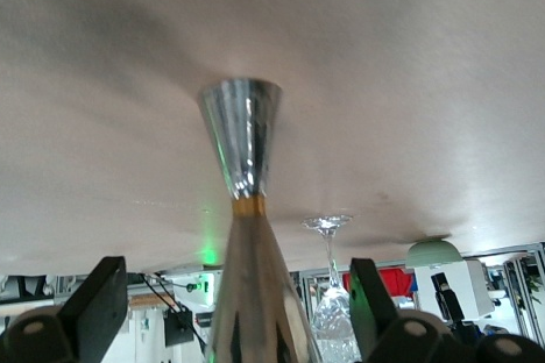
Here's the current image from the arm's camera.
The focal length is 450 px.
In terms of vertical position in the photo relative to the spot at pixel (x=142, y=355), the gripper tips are further up.
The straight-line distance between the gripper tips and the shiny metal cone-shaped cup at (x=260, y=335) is 1.7 cm.
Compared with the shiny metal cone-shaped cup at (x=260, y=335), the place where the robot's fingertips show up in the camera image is higher.
